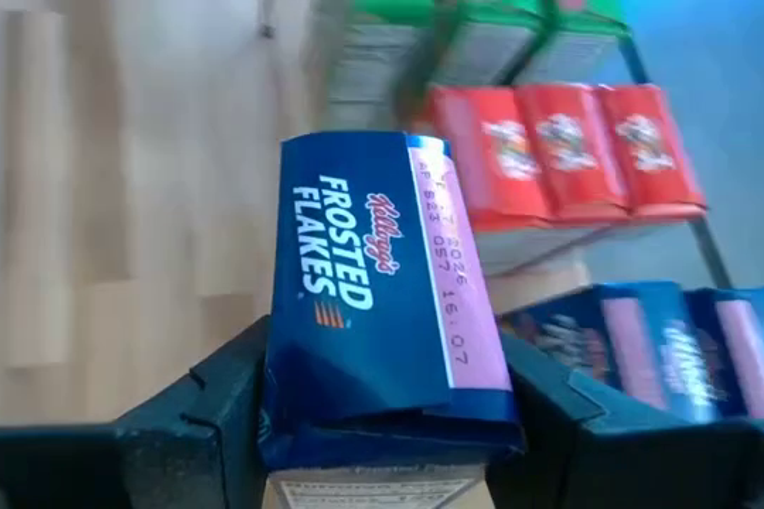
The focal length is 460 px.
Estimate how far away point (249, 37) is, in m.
0.396
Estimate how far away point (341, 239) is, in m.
0.082
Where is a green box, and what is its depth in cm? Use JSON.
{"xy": [586, 26], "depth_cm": 24.4}
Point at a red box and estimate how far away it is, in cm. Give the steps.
Location: (665, 192)
Opposite edges: (632, 86), (672, 217)
Apparent span = √((672 − 632)² + (217 − 86)²) = 137 px
True span ≈ 6.9 cm
Distance from the camera = focal length × true span / apparent span = 460 × 6.9 / 137 = 23.2 cm
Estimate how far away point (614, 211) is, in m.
0.211
